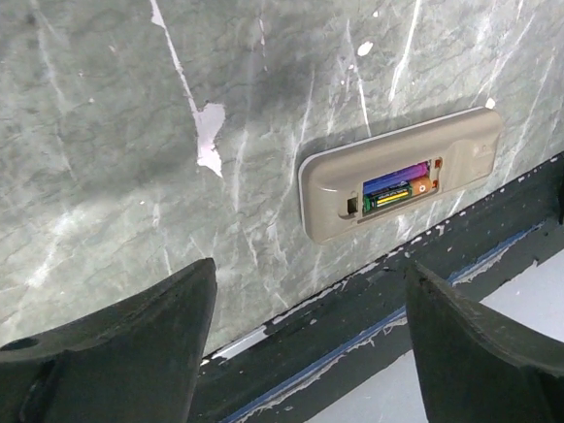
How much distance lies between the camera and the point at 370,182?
0.209 metres

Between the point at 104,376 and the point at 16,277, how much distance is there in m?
0.122

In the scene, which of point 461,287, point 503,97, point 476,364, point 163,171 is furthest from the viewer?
point 461,287

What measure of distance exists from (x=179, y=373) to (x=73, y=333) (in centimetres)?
3.7

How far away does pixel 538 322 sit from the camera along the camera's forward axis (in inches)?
18.13

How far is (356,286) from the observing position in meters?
0.274

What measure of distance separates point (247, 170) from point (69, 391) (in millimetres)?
139

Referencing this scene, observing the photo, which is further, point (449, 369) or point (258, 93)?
point (258, 93)

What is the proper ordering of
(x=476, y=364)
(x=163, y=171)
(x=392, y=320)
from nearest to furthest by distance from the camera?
(x=476, y=364)
(x=163, y=171)
(x=392, y=320)

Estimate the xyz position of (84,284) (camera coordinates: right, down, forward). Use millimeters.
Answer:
(-85, 32, 190)

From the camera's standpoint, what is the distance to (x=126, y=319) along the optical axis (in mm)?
94

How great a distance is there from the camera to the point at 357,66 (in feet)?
0.648

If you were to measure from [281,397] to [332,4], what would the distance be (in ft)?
0.794

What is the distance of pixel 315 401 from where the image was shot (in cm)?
30.8

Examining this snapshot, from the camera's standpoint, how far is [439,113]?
23.5 centimetres

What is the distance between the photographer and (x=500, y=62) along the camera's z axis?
0.777ft

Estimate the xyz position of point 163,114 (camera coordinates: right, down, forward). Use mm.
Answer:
(-46, -38, 171)

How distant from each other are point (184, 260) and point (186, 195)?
0.114 ft

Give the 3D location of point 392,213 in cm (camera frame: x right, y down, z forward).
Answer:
(6.1, 0.1, 22.7)

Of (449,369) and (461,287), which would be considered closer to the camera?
(449,369)

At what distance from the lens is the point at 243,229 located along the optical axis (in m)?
0.213

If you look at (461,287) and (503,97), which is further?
(461,287)

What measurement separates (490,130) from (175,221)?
179mm
